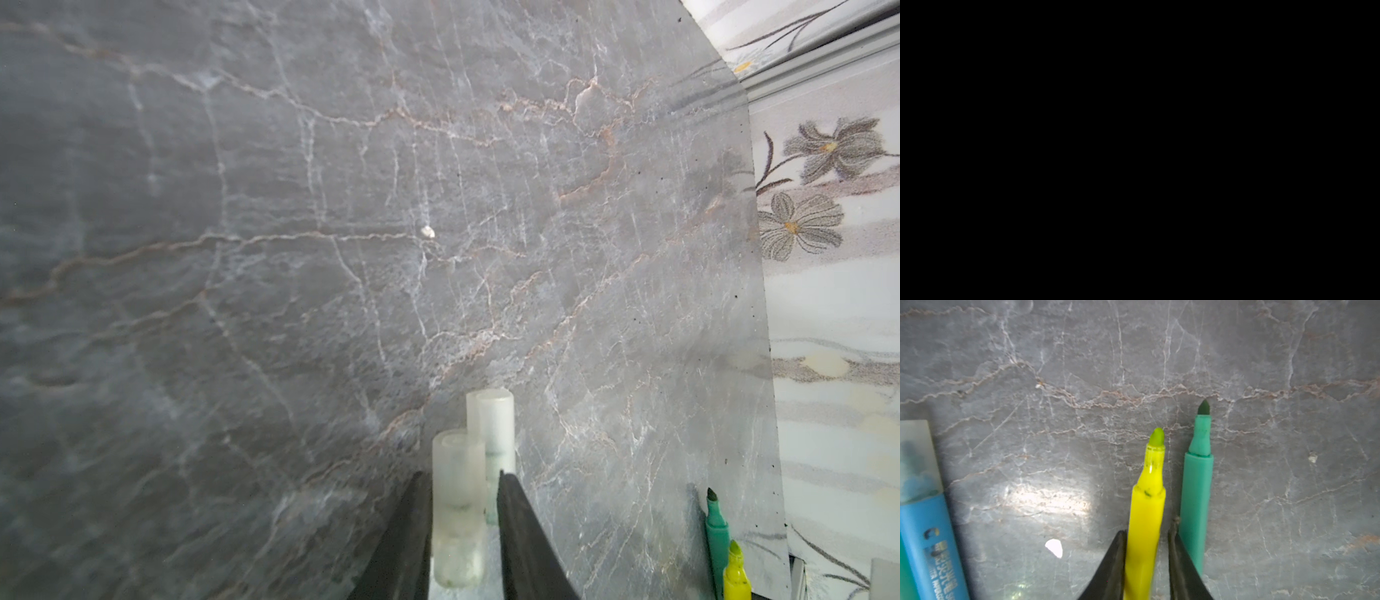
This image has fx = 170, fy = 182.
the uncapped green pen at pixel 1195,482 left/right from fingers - Right by 27mm.
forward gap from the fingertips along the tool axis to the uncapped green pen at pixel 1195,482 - 7mm.
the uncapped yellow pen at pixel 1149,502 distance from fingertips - 33mm.
